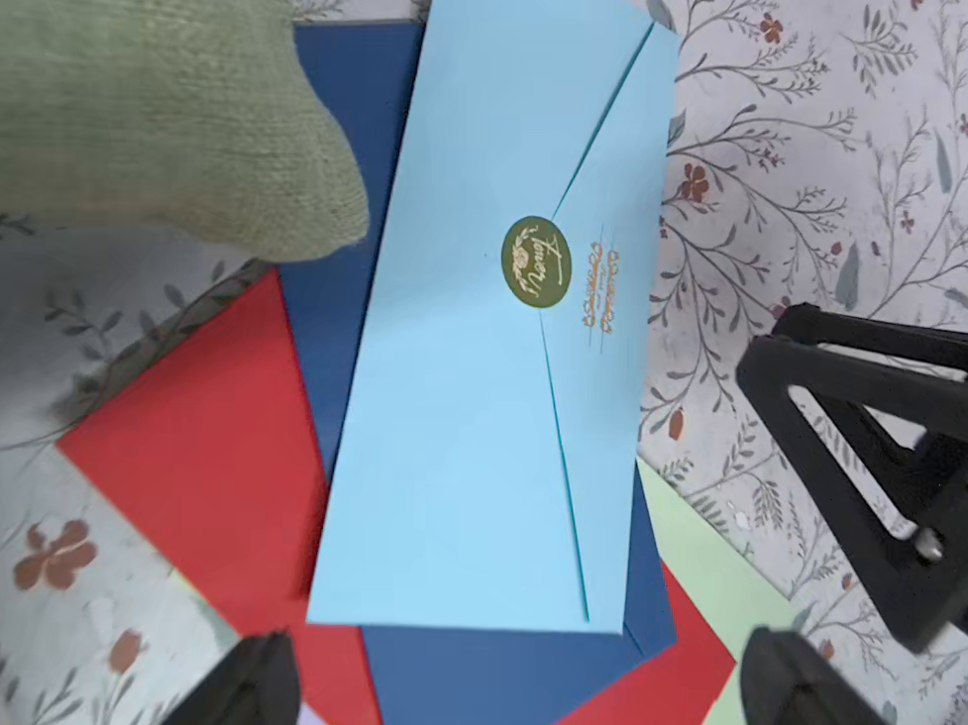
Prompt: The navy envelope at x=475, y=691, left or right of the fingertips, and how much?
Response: 2.0 centimeters left

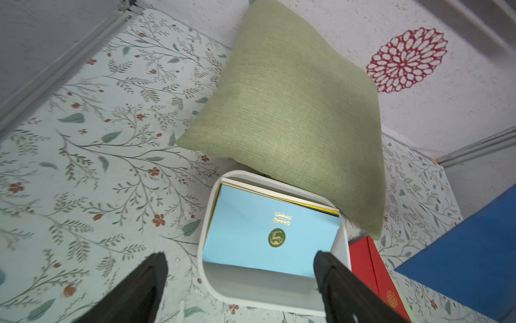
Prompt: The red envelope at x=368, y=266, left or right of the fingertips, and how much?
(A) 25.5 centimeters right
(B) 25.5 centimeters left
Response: A

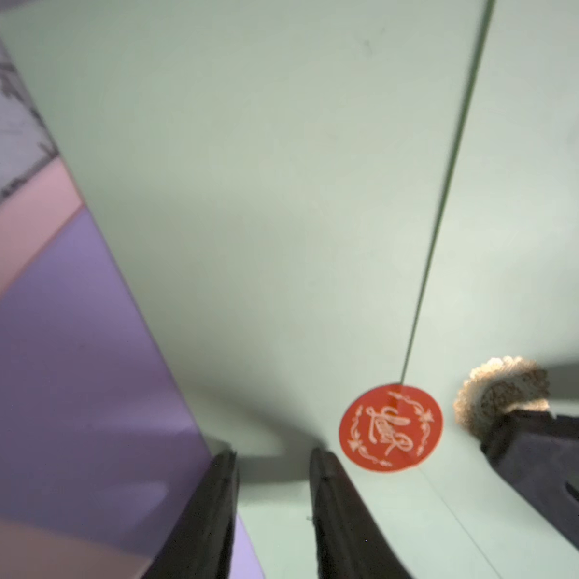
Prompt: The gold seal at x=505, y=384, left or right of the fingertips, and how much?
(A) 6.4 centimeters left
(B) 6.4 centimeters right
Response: B

